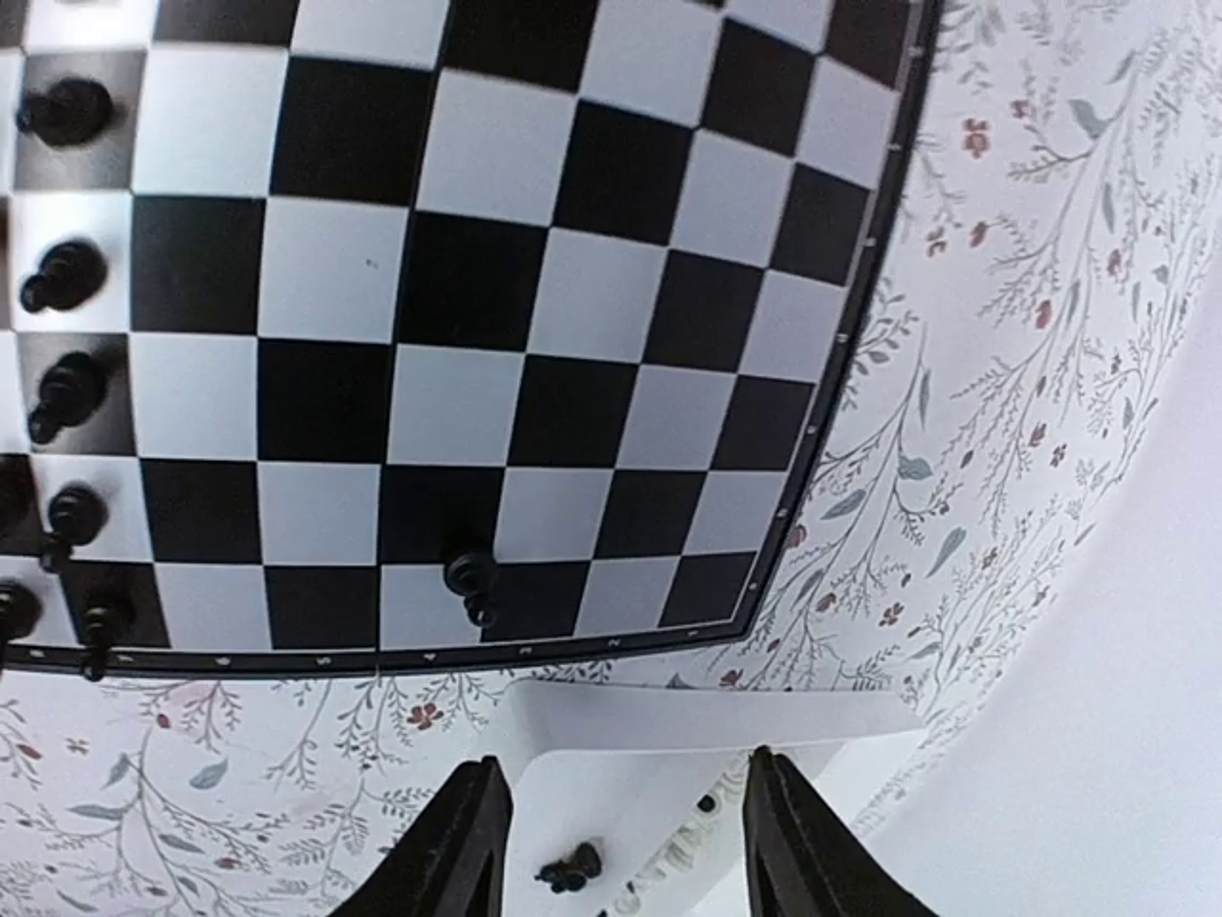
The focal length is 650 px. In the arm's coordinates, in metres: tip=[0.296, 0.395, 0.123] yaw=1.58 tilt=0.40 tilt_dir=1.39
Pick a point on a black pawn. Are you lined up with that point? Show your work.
Black pawn: pixel (73, 383)
Going straight down, the gripper lands at: (480, 492)
Error right in the image ≈ -0.093 m
Error up in the image ≈ 0.054 m
Image right, in the arm's axes = (cos(yaw), sin(yaw)) = (cos(1.58), sin(1.58)) = (-0.009, 1.000)
Image up, in the arm's axes = (-sin(yaw), cos(yaw)) = (-1.000, -0.009)
Move = error right · image right + error up · image up = -0.093 · (-0.009, 1.000) + 0.054 · (-1.000, -0.009) = (-0.053, -0.093) m
Target = tip + move = (0.296, 0.395) + (-0.053, -0.093) = (0.243, 0.302) m
Length of the move = √((-0.053)² + (-0.093)²) = 0.107 m
Lined up (within 0.02 m)? 0.107 ≥ 0.02, so no
